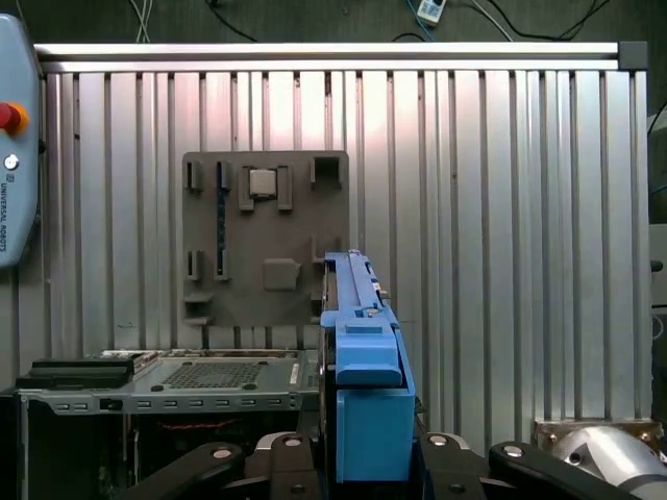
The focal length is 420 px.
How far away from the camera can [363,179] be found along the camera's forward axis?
53.0 centimetres

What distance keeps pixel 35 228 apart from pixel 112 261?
0.104 meters

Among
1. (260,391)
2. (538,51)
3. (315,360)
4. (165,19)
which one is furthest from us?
(165,19)

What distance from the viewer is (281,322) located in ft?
1.710

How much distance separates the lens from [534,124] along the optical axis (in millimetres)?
535

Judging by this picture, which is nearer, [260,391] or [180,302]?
[260,391]

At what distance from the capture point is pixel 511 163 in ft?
1.760

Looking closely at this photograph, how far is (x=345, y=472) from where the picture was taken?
112 millimetres

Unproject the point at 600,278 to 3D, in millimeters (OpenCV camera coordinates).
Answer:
(353, 31, 536)

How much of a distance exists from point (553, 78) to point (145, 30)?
133.5 cm

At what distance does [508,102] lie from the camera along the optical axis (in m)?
0.535

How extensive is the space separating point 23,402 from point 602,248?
2.174 feet

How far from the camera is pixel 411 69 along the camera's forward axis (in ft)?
1.747

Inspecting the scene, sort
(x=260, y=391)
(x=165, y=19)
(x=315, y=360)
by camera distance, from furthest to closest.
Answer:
(x=165, y=19), (x=315, y=360), (x=260, y=391)

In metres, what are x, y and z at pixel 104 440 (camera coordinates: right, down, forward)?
(-0.275, 0.225, 0.497)

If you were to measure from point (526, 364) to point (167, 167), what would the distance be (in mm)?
527

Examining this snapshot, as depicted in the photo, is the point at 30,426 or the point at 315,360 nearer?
the point at 30,426

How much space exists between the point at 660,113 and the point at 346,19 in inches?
38.98

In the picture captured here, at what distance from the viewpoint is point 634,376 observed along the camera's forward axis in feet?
1.758

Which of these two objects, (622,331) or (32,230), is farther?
(622,331)

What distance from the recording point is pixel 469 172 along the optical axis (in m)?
0.533

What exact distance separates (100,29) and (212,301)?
1.325 m

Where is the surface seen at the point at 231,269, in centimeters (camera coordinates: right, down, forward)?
(-12.4, 1.8, 51.8)
